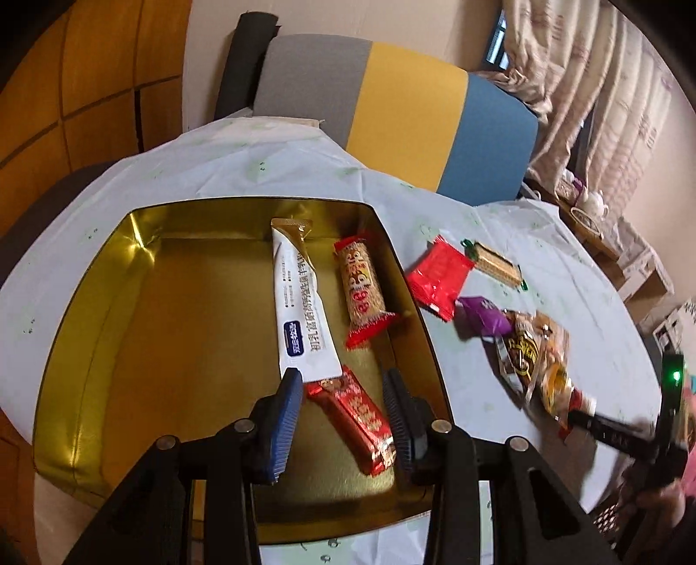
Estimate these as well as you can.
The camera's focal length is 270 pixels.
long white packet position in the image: (304, 313)
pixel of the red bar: (357, 412)
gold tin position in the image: (244, 201)
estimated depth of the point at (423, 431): 7.6 cm.
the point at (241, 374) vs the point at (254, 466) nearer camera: The point at (254, 466).
